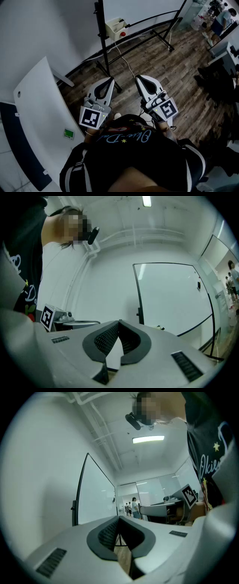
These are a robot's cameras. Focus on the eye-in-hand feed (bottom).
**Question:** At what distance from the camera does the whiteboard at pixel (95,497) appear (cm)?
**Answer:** ~59.6 cm

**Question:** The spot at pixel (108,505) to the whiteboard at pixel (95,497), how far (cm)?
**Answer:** ~38.4 cm

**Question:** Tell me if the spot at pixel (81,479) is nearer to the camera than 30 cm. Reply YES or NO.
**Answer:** NO

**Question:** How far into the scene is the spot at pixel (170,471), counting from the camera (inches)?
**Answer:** ~93.8 in

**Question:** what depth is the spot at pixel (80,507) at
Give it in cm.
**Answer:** ~36.8 cm

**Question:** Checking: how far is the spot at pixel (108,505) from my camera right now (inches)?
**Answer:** ~36.4 in

